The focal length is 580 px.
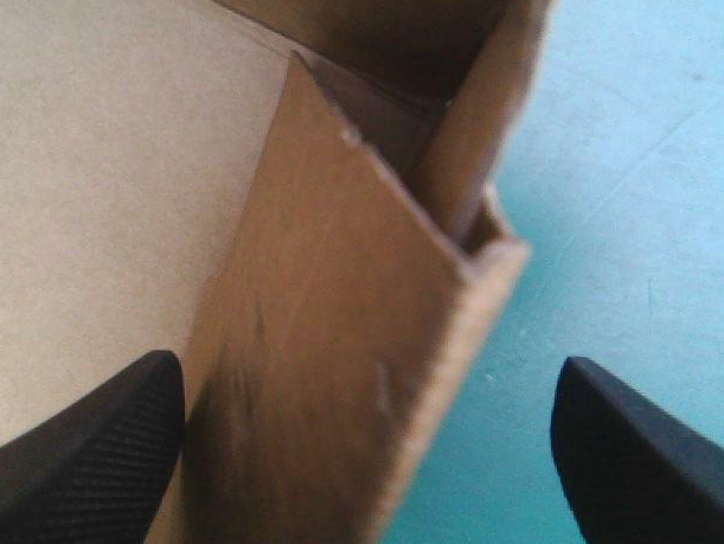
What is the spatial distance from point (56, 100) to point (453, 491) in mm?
156

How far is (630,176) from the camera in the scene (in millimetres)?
147

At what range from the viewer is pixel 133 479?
0.10 metres

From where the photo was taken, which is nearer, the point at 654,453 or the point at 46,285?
the point at 654,453

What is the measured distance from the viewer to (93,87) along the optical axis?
0.492 ft

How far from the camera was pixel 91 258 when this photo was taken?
0.17 m

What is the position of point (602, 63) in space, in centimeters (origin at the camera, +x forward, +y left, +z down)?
(13.9, -5.8, -5.0)

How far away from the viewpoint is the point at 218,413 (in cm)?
11.6

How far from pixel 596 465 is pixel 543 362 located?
0.06 metres

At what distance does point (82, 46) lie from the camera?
147mm

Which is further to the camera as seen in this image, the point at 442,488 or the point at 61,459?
the point at 442,488

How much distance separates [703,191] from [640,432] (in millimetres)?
83

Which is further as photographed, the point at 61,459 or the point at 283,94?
the point at 283,94

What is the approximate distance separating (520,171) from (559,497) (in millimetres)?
98

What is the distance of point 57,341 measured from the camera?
174 mm

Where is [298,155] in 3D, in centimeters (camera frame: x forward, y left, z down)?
(11.8, 1.3, -2.4)

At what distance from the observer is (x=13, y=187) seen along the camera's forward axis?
0.524ft

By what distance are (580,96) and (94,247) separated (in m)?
0.14

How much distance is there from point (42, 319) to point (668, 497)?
16.3 centimetres

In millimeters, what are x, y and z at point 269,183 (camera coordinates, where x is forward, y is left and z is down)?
(134, 21, -21)

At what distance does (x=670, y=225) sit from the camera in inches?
5.91
